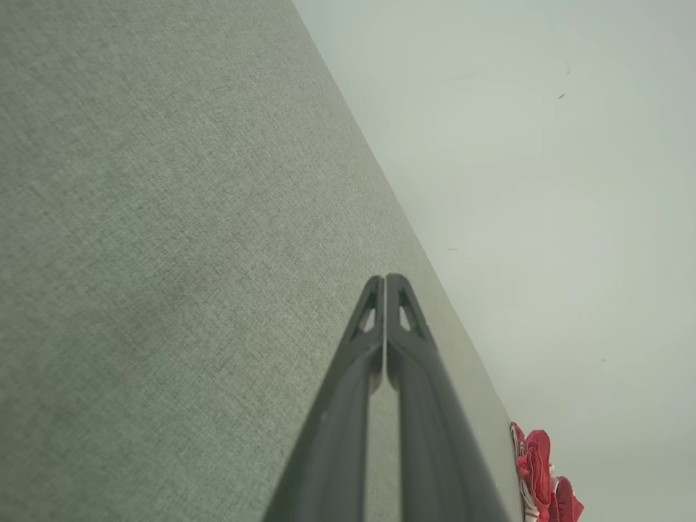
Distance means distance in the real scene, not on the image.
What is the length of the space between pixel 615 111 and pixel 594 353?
20.12 inches

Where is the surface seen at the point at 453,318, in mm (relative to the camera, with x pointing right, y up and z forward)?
(155, -85, 506)

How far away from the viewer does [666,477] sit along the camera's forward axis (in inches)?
33.27

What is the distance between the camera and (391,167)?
0.605 m

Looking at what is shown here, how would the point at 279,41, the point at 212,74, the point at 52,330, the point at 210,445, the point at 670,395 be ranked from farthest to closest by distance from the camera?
the point at 670,395
the point at 279,41
the point at 212,74
the point at 210,445
the point at 52,330

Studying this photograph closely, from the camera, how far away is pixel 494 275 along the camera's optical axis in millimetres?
673

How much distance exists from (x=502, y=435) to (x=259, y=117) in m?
0.563

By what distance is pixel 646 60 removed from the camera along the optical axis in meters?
0.454

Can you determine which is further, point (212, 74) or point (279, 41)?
point (279, 41)

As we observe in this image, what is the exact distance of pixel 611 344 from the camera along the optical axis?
27.52 inches

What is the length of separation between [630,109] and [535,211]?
0.199 meters

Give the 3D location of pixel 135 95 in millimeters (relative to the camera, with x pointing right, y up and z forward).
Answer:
(-102, 80, 179)

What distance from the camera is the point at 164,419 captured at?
0.468 ft

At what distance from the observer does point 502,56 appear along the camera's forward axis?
1.612 feet

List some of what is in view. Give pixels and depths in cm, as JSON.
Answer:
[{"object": "garment", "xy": [539, 463], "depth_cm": 53.6}]

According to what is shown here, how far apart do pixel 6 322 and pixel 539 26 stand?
24.20 inches

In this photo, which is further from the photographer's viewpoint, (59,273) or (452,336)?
(452,336)

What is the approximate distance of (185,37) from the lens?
22.4 cm
